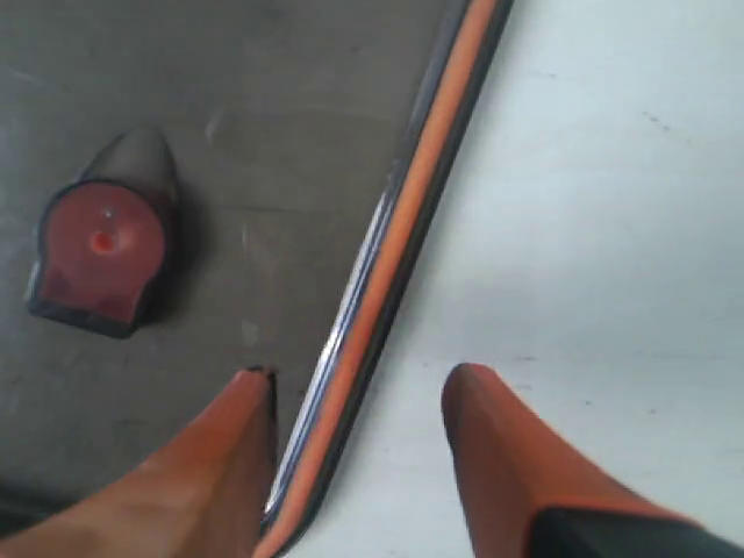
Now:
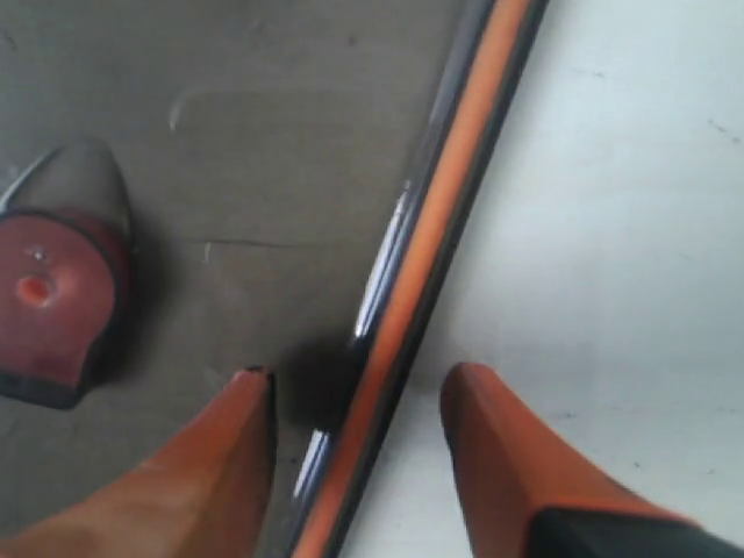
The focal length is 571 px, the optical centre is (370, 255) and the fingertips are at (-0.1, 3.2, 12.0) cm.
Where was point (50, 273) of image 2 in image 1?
[116, 229]
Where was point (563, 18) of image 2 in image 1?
[522, 29]
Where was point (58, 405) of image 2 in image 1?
[117, 335]
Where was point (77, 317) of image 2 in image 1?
[135, 264]
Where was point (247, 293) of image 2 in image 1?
[269, 250]
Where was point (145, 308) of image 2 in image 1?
[189, 260]
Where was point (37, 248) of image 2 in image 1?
[108, 208]
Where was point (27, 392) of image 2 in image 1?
[92, 324]
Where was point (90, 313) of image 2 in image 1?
[144, 262]
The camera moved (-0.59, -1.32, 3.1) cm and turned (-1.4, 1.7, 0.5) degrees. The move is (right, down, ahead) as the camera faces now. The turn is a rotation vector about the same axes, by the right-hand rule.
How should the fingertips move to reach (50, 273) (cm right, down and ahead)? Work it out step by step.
In image 1: (116, 229)
Lens distortion: small
Corrected for the turn = (116, 229) rotated by (1.4, -1.7, -0.5) degrees = (95, 217)
Disparity in y = 217 - 273 = -56 px
Pixels from centre = 217 - 255 = -38 px
Depth = (focal length * move down - pixels from centre * move ahead) / disparity = (571 * (-1.32) - (-38) * 3.1) / (-56) = (-753.72 - (-117.8)) / (-56) = -635.92 / (-56) = 11.4 cm
Right of the camera = (x - centre x) * depth / focal length = (50 - 370) * 11.4 / 571 = -6.4 cm
Down from the camera = (y - centre y) * depth / focal length = (273 - 255) * 11.4 / 571 = 0.4 cm
Offset = (right, down, depth) - fingertips = (-6.4, 0.4, 11.4) - (-0.1, 3.2, 12.0) = (-6.3, -2.8, -0.6) cm
Would the fingertips close on that exact spot? no
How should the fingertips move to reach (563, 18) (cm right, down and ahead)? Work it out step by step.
In image 1: (522, 29)
Lens distortion: small
Corrected for the turn = (522, 29) rotated by (1.4, -1.7, -0.5) degrees = (503, 13)
Disparity in x = 503 - 563 = -60 px
Pixels from centre = 503 - 370 = 133 px
Depth = (focal length * move right - pixels from centre * move ahead) / disparity = (571 * (-0.59) - 133 * 3.1) / (-60) = (-336.89 - 412.3) / (-60) = -749.19 / (-60) = 12.5 cm
Right of the camera = (x - centre x) * depth / focal length = (563 - 370) * 12.5 / 571 = 4.2 cm
Down from the camera = (y - centre y) * depth / focal length = (18 - 255) * 12.5 / 571 = -5.2 cm
Offset = (right, down, depth) - fingertips = (4.2, -5.2, 12.5) - (-0.1, 3.2, 12.0) = (4.3, -8.4, 0.5) cm
Would the fingertips close on that exact spot? no
